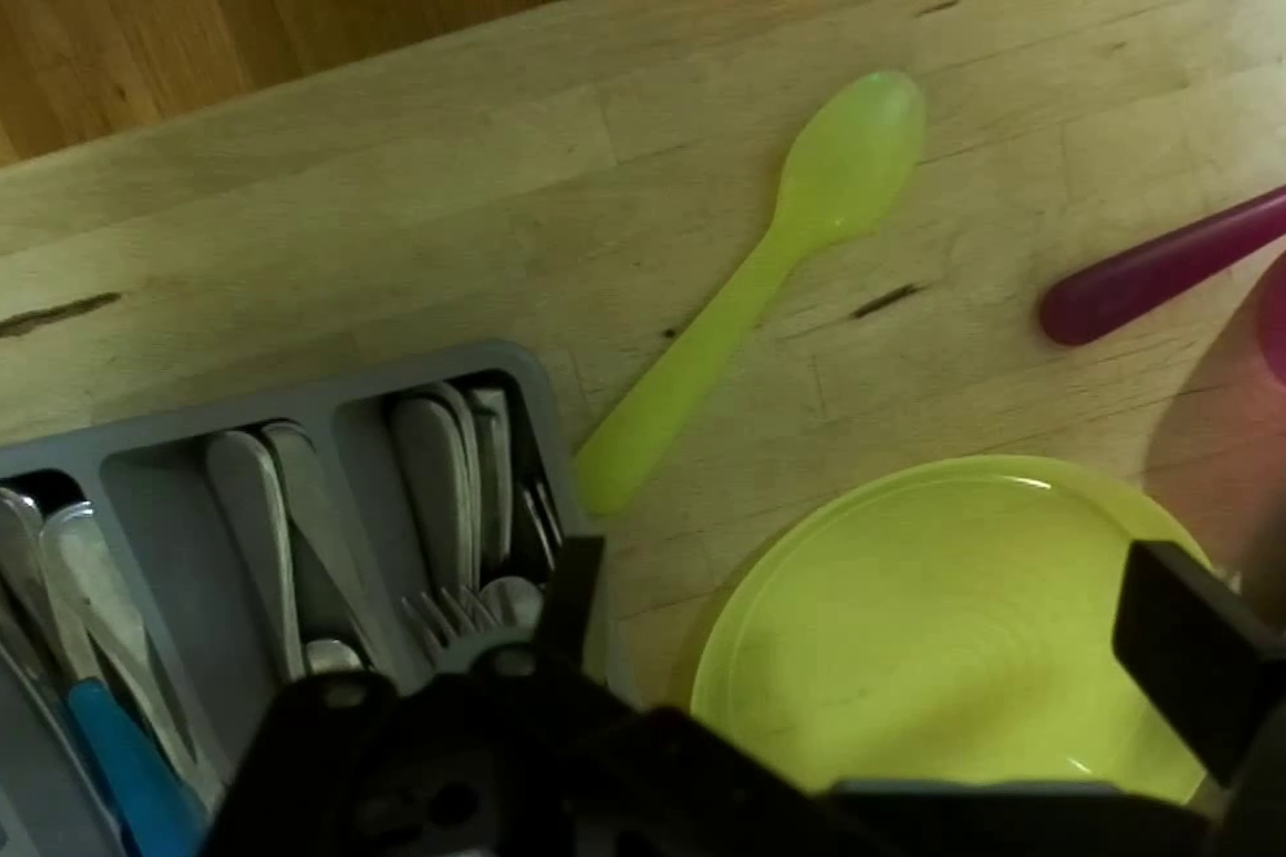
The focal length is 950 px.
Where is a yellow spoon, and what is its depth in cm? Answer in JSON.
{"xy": [737, 312], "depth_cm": 28.9}
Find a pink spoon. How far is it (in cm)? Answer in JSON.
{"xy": [1217, 253], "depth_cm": 29.0}
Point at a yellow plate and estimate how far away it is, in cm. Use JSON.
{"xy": [932, 623], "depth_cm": 33.1}
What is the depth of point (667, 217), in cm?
27.9
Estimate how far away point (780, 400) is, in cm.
30.0
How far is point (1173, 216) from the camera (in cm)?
28.9
